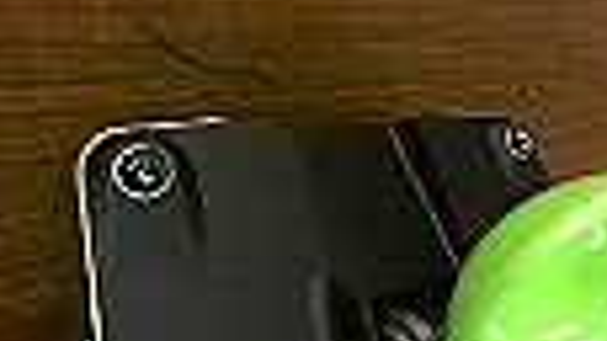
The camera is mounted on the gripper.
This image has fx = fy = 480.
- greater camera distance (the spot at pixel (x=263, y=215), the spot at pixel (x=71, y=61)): spot at pixel (x=71, y=61)
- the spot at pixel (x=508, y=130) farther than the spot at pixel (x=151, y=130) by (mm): 222
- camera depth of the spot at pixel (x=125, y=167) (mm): 478
